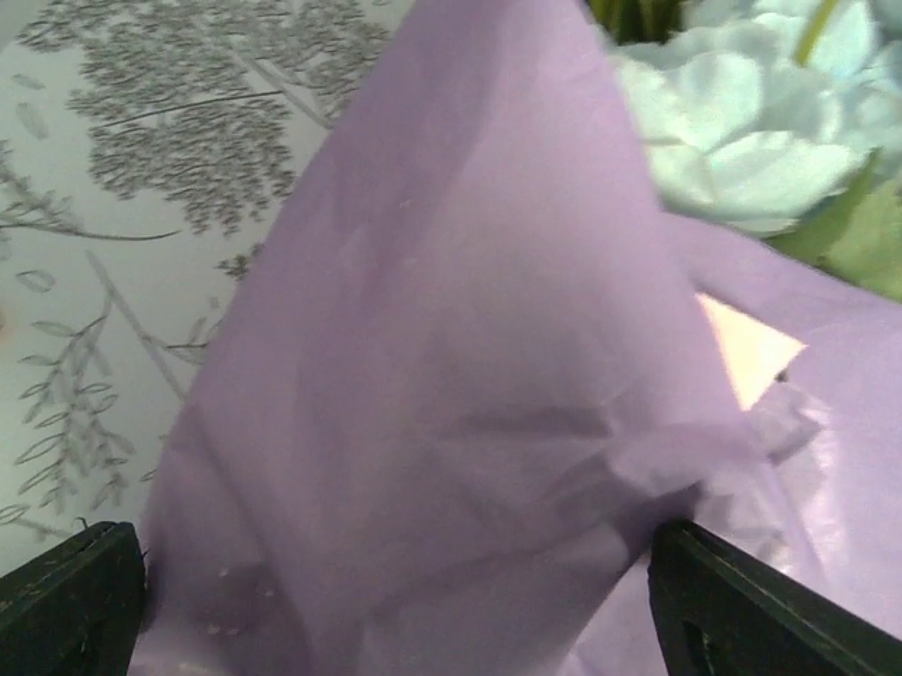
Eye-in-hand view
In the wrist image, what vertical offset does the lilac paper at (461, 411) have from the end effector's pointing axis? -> Should be 0.027 m up.
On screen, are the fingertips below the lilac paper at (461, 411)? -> Yes.
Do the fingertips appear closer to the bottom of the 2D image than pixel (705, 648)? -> No.
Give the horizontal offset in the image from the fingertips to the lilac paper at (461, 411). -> From here, 0.008 m to the right.
